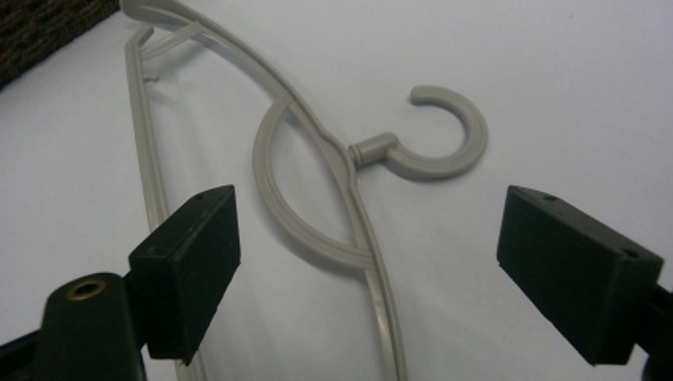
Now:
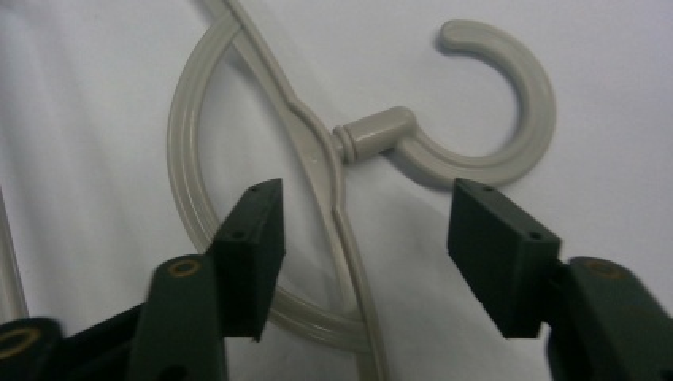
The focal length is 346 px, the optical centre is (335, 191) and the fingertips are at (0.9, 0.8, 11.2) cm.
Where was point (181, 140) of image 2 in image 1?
[262, 161]
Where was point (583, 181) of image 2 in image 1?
[513, 169]
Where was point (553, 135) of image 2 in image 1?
[487, 144]
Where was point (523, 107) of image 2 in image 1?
[467, 131]
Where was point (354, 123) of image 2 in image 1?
[360, 142]
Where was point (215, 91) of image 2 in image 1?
[277, 136]
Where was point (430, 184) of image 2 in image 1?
[412, 178]
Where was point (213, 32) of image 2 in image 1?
[277, 104]
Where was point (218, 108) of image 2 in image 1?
[279, 145]
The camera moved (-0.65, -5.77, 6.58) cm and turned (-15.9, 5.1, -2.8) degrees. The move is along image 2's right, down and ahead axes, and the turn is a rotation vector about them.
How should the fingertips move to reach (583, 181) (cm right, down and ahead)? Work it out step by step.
Same point in image 1: (513, 169)
Lens distortion: small
Corrected for the turn = (513, 169) rotated by (15.9, -5.1, 2.8) degrees = (487, 80)
Parallax in y = 80 − 181 = -101 px
Pixels from centre = 80 − 191 = -111 px
Depth = (focal length × move down − pixels from centre × move ahead) ÷ parallax = (346 × (-5.77) − (-111) × 6.58) ÷ (-101) = (-1996.42 − (-730.38)) ÷ (-101) = -1266.04 ÷ (-101) = 12.5 cm
Right of the camera ≈ 9.1 cm
Down from the camera ≈ -0.4 cm
Offset = (right, down, depth) − fingertips = (9.1, -0.4, 12.5) − (0.9, 0.8, 11.2) = (8.2, -1.2, 1.3) cm
Is that point where the fingertips would close? no
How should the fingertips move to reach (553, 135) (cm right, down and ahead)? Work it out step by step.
Same point in image 1: (487, 144)
Lens distortion: small
Corrected for the turn = (487, 144) rotated by (15.9, -5.1, 2.8) degrees = (466, 51)
Parallax in x = 466 − 553 = -87 px
Pixels from centre = 466 − 335 = 131 px
Depth = (focal length × move right − pixels from centre × move ahead) ÷ parallax = (346 × (-0.65) − 131 × 6.58) ÷ (-87) = (-224.9 − 861.98) ÷ (-87) = -1086.88 ÷ (-87) = 12.5 cm
Right of the camera = (x − centre x) × depth ÷ focal length = (553 − 335) × 12.5 ÷ 346 = 7.9 cm
Down from the camera = (y − centre y) × depth ÷ focal length = (135 − 191) × 12.5 ÷ 346 = -2.0 cm
Offset = (right, down, depth) − fingertips = (7.9, -2.0, 12.5) − (0.9, 0.8, 11.2) = (7.0, -2.8, 1.3) cm
Is that point where the fingertips would close? no
